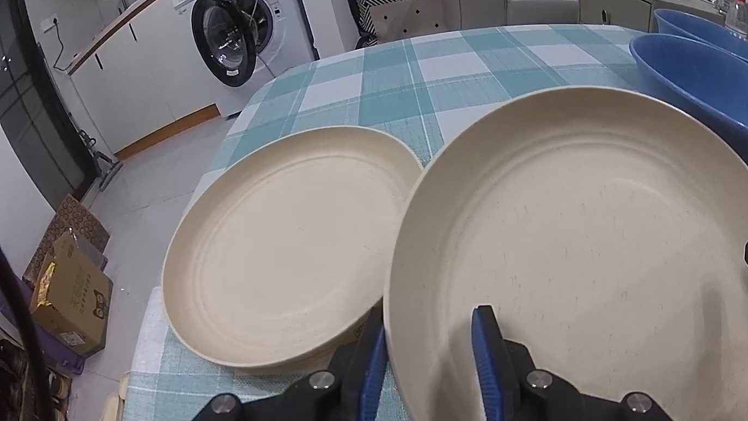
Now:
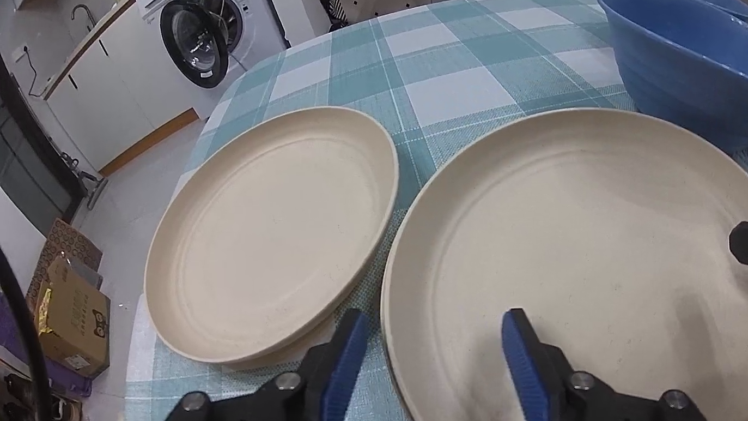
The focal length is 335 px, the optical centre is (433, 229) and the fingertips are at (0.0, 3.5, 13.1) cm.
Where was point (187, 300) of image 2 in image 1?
[203, 299]
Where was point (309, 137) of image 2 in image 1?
[339, 154]
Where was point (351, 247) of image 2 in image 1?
[375, 266]
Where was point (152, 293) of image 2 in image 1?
[169, 287]
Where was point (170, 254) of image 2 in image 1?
[189, 252]
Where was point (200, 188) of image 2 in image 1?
[225, 190]
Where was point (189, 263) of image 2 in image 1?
[208, 263]
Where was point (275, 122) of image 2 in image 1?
[306, 135]
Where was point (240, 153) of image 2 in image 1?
[268, 161]
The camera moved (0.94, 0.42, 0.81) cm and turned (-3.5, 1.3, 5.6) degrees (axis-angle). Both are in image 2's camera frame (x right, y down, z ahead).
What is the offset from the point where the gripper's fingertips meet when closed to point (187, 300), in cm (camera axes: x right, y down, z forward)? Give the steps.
In image 1: (203, 299)
Lens distortion: too large to triangulate
Estimated depth ≈ 17.5 cm
Right of the camera ≈ -16.4 cm
Down from the camera ≈ 4.7 cm
Offset = (right, down, depth) - fingertips = (-16.4, 4.7, 17.5) - (0.0, 3.5, 13.1) = (-16.4, 1.2, 4.4) cm
Would closing now pinch that exact spot? no
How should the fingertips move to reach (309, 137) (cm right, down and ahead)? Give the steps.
In image 1: (339, 154)
Lens distortion: too large to triangulate
Estimated depth ≈ 23.9 cm
Right of the camera ≈ -9.6 cm
Down from the camera ≈ -7.1 cm
Offset = (right, down, depth) - fingertips = (-9.6, -7.1, 23.9) - (0.0, 3.5, 13.1) = (-9.6, -10.6, 10.8) cm
Would closing now pinch that exact spot? no
